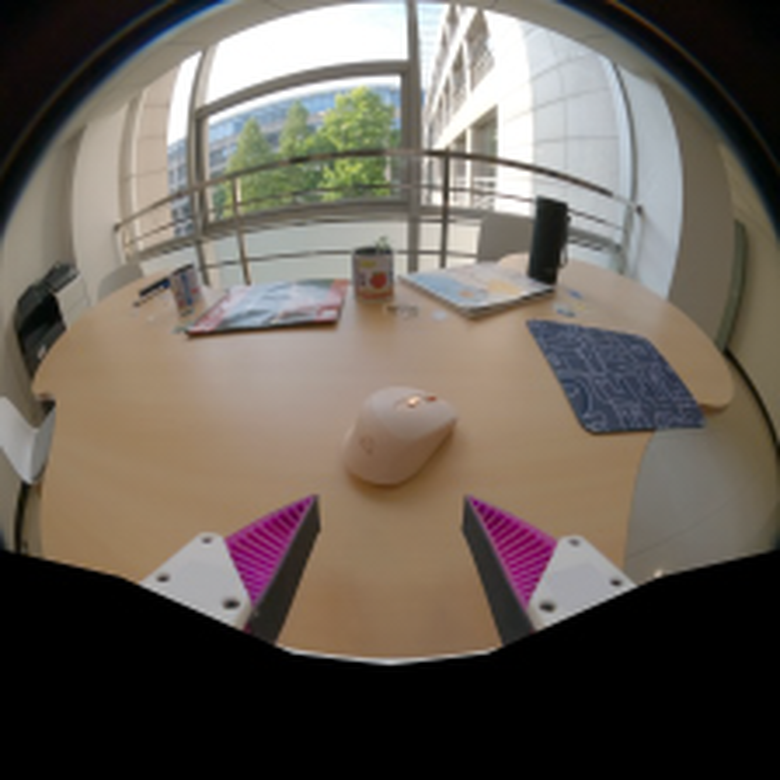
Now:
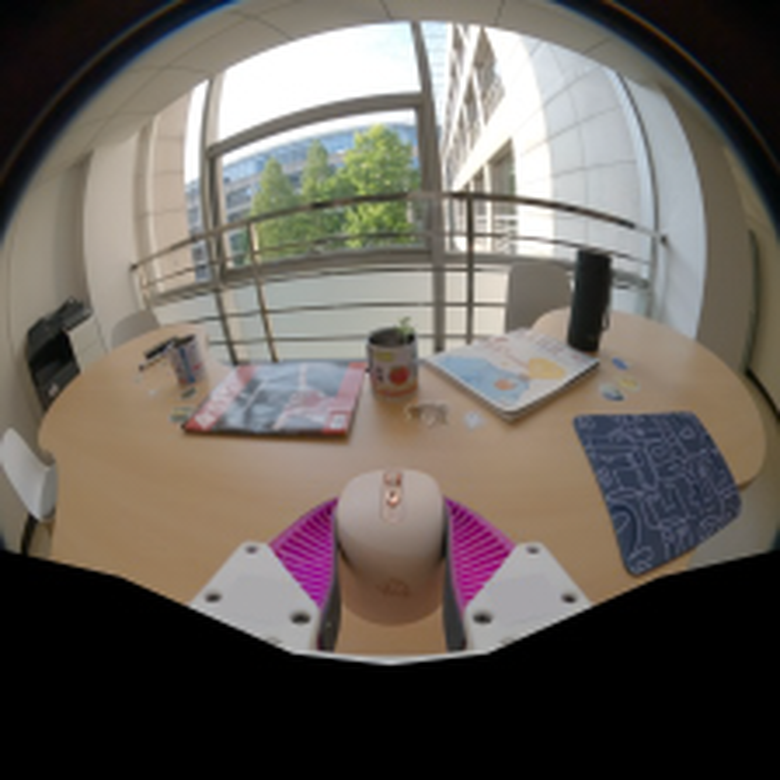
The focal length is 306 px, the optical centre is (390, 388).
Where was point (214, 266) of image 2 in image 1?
[196, 219]
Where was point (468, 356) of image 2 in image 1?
[437, 276]
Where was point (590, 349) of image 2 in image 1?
[548, 281]
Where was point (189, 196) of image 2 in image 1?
[171, 157]
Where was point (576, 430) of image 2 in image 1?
[528, 327]
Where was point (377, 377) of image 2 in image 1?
[360, 283]
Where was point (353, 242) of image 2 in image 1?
[330, 195]
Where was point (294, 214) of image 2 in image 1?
[272, 170]
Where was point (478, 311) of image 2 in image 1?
[451, 260]
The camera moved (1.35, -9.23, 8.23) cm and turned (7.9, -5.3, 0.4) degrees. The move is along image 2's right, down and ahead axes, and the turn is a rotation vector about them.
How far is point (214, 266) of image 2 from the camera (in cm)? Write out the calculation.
Match in image 1: (196, 219)
Lens distortion: too large to triangulate
Estimated depth ≈ 179.5 cm
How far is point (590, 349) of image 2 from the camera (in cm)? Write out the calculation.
Match in image 1: (548, 281)
Lens distortion: too large to triangulate
Estimated depth ≈ 54.2 cm
